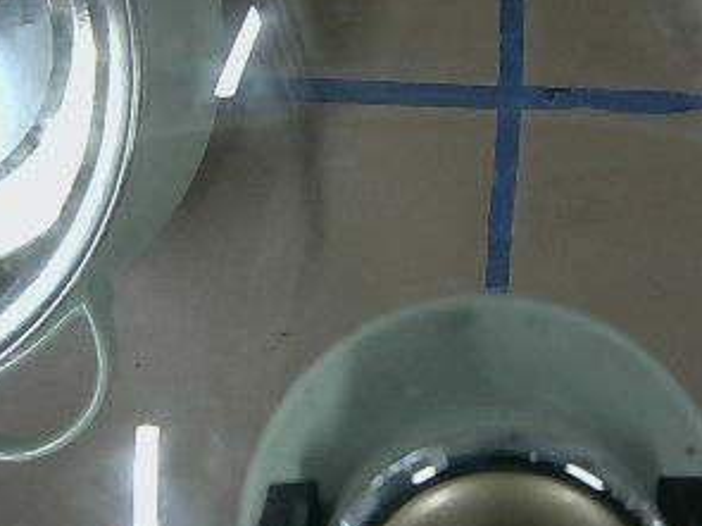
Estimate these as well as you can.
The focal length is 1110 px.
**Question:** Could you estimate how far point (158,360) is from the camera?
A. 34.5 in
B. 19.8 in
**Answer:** B.

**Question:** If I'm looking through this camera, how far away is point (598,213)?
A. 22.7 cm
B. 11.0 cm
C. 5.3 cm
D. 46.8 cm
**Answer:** D.

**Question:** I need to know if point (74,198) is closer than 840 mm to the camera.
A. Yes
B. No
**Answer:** A.

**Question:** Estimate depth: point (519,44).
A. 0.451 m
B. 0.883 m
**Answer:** A.

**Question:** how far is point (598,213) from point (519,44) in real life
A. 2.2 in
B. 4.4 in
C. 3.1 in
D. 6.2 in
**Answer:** C.

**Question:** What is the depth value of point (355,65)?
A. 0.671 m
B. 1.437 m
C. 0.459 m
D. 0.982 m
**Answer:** C.

